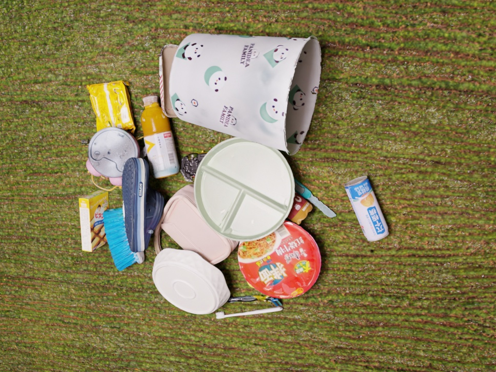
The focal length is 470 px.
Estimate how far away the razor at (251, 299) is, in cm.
117.3
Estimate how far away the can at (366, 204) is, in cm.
102.2
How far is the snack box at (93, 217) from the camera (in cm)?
121.0
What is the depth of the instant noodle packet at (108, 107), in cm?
114.5
